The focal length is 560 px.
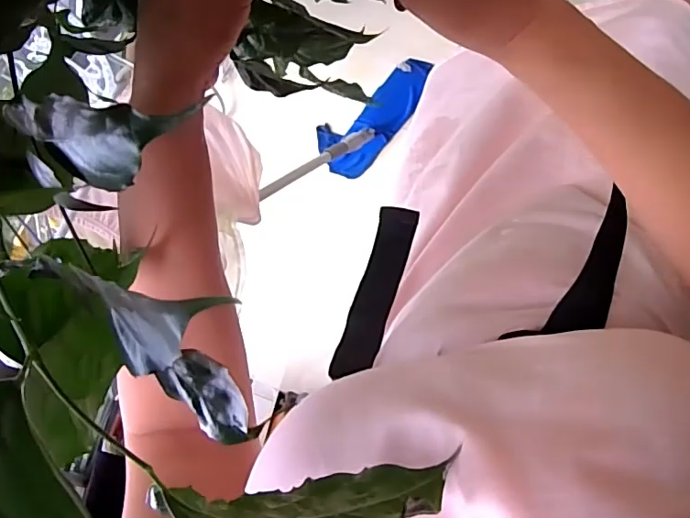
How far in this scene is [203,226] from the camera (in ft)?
0.956

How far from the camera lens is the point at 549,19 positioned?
0.878ft

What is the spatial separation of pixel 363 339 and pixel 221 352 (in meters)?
0.118

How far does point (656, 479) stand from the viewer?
141mm

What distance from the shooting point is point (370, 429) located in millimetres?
209

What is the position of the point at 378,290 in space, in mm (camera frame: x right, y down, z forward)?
(25, 23, 417)

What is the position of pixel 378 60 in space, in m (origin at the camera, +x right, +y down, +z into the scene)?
(0.058, -0.419, 1.144)

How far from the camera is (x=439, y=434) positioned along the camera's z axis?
189 millimetres

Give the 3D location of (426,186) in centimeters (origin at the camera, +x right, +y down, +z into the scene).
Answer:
(7.5, -6.7, 51.2)

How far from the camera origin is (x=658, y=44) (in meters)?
0.427

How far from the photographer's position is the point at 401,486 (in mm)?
179

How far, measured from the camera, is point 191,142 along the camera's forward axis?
27.7cm

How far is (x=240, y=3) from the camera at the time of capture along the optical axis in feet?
0.849
